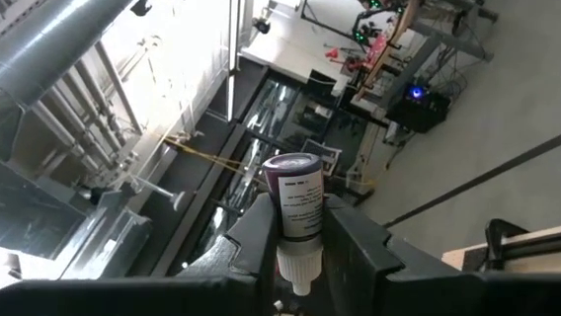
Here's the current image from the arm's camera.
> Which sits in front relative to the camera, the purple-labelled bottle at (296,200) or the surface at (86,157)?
purple-labelled bottle at (296,200)
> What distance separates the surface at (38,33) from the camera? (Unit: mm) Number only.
1595
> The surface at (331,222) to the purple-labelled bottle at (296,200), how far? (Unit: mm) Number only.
12
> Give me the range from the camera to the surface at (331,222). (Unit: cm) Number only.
9.2
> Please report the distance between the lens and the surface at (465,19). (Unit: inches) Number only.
125.8
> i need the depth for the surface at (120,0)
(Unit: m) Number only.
1.908
